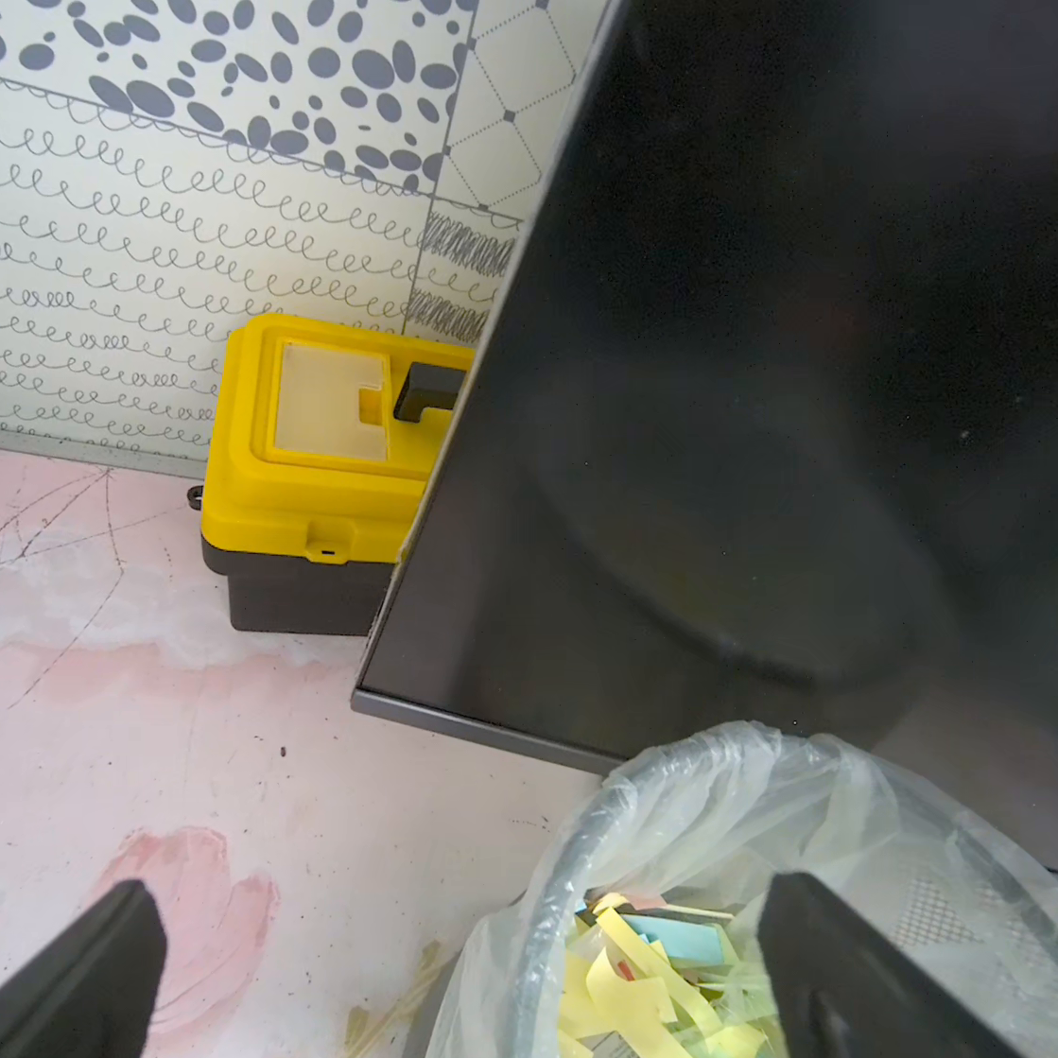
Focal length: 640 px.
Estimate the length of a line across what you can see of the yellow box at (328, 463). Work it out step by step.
Real size ≈ 16.5 cm
Endpoints: (311, 560), (354, 328)
Size in pixels = √((354 − 311)² + (560 − 328)²) = 236 px
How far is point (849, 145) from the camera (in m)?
0.123
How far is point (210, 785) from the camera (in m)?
0.434
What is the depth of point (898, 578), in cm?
20.4
